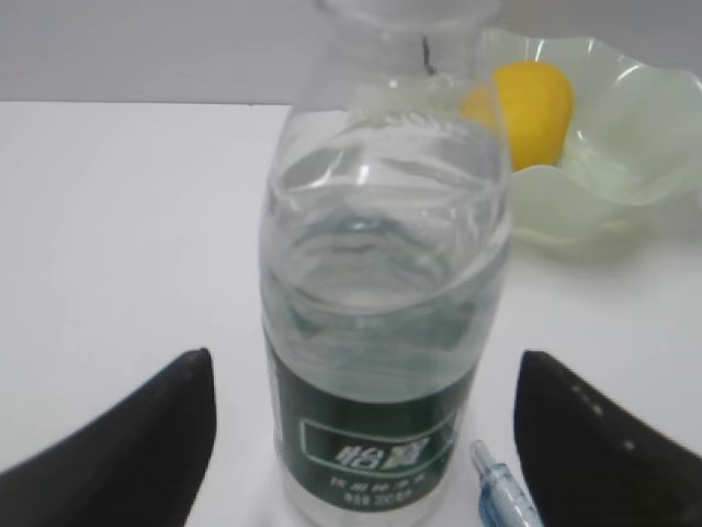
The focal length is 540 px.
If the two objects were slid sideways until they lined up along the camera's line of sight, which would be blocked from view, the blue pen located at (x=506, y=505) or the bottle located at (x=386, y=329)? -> the blue pen
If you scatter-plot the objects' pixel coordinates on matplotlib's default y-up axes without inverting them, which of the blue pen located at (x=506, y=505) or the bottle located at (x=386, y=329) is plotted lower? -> the bottle
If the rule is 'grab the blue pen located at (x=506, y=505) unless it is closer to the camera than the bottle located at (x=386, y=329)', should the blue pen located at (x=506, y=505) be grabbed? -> yes
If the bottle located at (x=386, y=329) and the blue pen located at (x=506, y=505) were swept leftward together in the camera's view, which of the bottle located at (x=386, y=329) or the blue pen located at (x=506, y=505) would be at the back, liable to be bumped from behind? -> the blue pen
